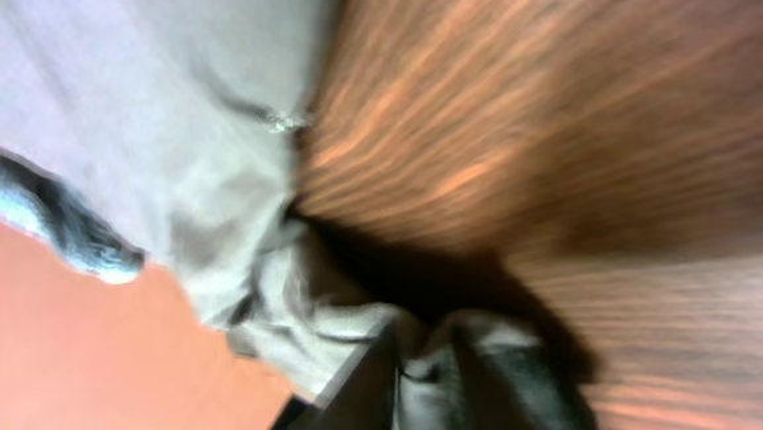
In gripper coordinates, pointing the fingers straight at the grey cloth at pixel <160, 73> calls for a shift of 2.8 inches to the left and 2.0 inches up.
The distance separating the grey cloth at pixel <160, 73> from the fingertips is 3.9 inches.
